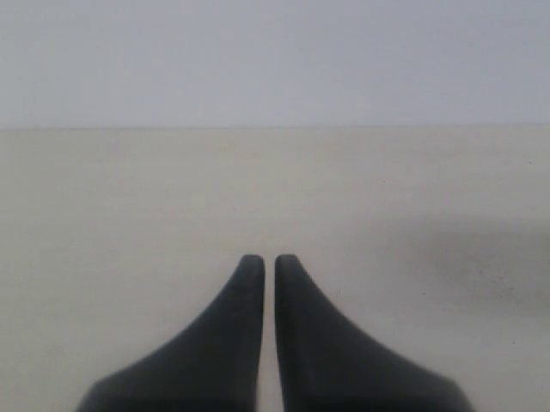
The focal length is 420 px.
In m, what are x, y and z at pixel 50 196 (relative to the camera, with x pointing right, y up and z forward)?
(-0.263, -0.011, 0.503)

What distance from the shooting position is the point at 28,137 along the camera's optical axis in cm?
64.9

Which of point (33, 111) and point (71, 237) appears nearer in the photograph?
point (71, 237)

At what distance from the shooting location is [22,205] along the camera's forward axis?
1.600 feet

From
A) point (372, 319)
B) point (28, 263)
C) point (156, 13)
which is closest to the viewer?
point (372, 319)

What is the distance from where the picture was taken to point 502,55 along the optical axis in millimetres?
613

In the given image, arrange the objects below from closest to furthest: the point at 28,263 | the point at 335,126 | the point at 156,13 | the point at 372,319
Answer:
the point at 372,319 < the point at 28,263 < the point at 156,13 < the point at 335,126

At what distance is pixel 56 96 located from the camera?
63.6cm

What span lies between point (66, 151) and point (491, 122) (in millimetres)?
642

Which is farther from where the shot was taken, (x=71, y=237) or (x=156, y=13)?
(x=156, y=13)

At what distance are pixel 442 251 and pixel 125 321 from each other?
11.52 inches

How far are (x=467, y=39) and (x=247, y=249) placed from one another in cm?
44.5

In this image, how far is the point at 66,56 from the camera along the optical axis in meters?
0.603

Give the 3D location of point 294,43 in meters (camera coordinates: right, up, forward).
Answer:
(0.030, 0.204, 0.603)

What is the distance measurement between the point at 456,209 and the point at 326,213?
144 millimetres

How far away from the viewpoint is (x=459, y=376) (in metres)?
0.296

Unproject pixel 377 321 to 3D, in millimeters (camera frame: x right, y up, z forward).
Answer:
(82, -106, 336)

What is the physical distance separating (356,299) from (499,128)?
0.449m

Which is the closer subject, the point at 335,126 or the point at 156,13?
the point at 156,13

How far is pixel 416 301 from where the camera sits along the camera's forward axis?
355 mm

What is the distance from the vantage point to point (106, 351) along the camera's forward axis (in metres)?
0.316

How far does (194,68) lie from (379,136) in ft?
0.958

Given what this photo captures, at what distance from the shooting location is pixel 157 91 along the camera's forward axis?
635 mm
